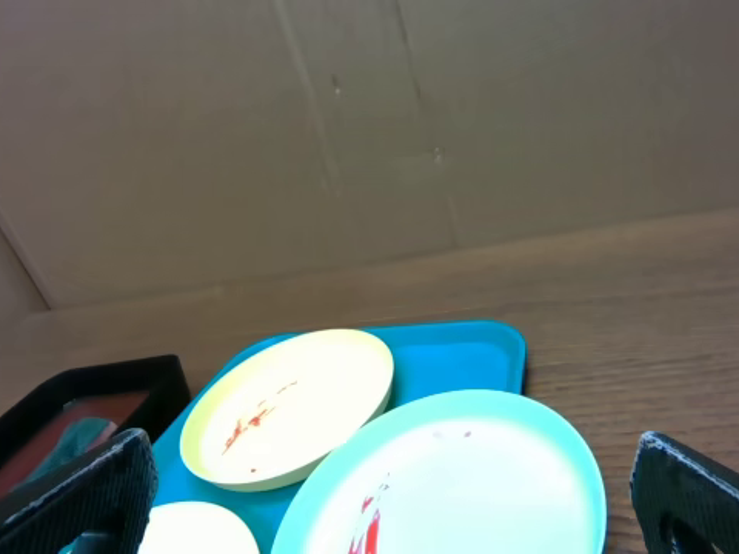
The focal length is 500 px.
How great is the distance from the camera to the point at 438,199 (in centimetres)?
64.3

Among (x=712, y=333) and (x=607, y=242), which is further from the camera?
(x=607, y=242)

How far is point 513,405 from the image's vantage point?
323 millimetres

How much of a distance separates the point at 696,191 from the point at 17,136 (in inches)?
37.99

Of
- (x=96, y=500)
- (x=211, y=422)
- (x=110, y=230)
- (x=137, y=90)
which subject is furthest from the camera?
(x=110, y=230)

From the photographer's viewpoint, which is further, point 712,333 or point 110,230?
point 110,230

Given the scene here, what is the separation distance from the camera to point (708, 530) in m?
0.071

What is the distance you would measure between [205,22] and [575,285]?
0.538 meters

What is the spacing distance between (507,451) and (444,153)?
0.400m

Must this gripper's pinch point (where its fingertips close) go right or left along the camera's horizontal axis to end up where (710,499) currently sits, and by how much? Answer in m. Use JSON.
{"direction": "right", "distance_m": 0.046}

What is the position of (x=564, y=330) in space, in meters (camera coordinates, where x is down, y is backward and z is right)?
(0.045, -0.417, 0.166)

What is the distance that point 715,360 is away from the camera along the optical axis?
0.330 metres

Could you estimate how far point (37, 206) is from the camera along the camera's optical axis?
86.4 cm

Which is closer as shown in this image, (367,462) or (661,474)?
(661,474)

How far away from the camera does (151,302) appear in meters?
0.837

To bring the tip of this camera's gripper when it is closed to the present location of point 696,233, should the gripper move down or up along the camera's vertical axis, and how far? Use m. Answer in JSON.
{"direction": "up", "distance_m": 0.079}

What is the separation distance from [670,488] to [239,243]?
741 millimetres

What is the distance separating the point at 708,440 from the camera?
0.914ft

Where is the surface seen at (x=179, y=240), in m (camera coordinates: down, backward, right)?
(-0.058, -0.805, -0.300)

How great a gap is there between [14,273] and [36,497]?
3.570 ft

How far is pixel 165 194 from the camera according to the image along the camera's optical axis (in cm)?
76.9

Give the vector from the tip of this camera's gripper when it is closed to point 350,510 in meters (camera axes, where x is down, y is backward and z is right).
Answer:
(0.111, -0.216, -0.016)

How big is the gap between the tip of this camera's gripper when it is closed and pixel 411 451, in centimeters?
25.7

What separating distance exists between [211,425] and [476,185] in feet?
1.331

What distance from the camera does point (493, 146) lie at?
0.589m

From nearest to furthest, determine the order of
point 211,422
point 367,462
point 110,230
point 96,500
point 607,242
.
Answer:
1. point 96,500
2. point 367,462
3. point 211,422
4. point 607,242
5. point 110,230

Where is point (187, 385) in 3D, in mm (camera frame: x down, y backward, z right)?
(107, -499, -179)
